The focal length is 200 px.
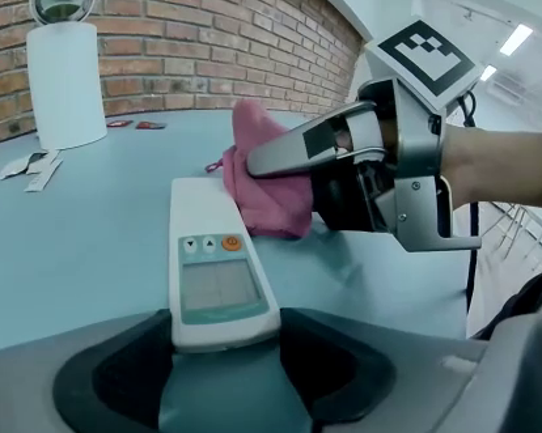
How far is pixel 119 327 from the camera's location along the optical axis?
0.179 feet

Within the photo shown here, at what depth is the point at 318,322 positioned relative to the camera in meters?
0.08

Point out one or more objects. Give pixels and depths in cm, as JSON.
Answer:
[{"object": "remote control", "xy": [211, 266], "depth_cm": 10.5}]

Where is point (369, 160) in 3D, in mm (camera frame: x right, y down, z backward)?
(70, -38, -134)

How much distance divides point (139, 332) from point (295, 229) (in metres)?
0.13

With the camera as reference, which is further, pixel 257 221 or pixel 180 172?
pixel 180 172

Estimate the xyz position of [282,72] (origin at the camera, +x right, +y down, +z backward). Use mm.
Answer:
(80, -696, -846)

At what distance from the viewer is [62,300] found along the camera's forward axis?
0.240ft

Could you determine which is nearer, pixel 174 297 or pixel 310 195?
pixel 174 297

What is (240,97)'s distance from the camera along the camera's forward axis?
74.9cm

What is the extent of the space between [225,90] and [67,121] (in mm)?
607

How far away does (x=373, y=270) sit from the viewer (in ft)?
0.54

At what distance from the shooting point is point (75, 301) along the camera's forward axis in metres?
0.08

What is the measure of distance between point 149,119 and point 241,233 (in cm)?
50.5

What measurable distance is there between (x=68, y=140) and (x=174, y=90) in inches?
16.73

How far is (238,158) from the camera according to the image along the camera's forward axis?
17.1 centimetres

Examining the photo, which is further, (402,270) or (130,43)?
(130,43)

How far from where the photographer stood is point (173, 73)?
49.4 centimetres
